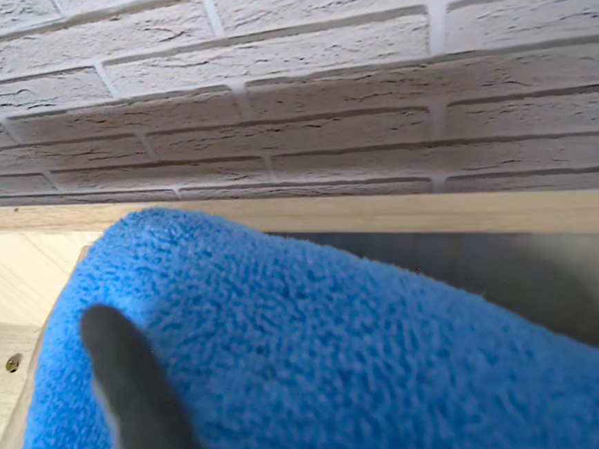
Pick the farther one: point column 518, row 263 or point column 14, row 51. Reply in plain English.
The more distant is point column 14, row 51.
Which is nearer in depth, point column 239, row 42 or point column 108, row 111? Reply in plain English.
Point column 239, row 42, I think.
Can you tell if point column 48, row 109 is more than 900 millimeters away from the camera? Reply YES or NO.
NO
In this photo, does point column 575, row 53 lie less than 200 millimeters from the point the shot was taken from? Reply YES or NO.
NO
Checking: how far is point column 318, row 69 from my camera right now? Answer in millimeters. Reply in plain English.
Estimated at 403 millimeters.
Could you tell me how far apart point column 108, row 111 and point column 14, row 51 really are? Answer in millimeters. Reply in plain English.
About 103 millimeters.
